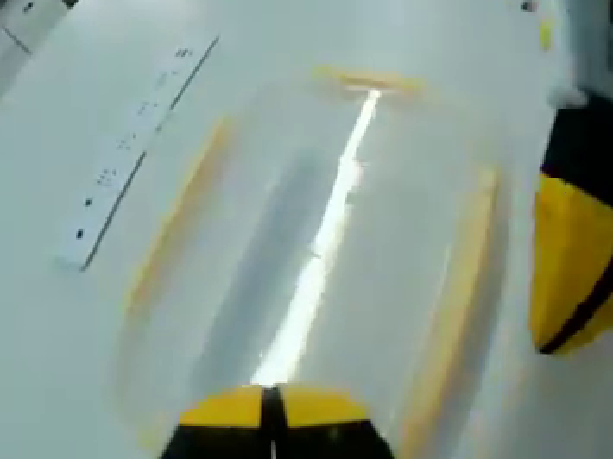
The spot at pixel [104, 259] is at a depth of 274 millimetres.
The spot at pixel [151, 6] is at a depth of 471 millimetres.
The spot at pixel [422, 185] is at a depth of 227 millimetres.
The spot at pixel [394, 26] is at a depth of 295 millimetres.
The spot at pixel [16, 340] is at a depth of 269 millimetres.
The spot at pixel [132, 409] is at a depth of 214 millimetres.
